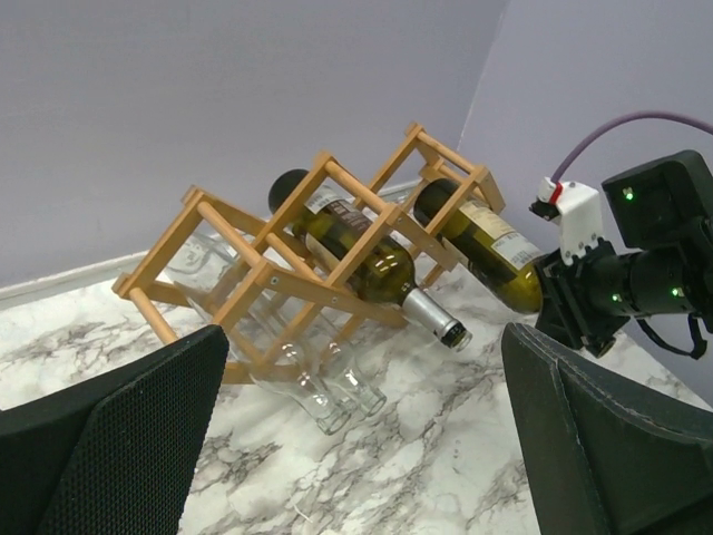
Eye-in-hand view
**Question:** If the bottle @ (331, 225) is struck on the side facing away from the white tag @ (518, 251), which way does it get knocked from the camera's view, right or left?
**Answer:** right

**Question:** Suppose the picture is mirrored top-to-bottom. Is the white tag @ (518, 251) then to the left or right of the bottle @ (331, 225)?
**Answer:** right

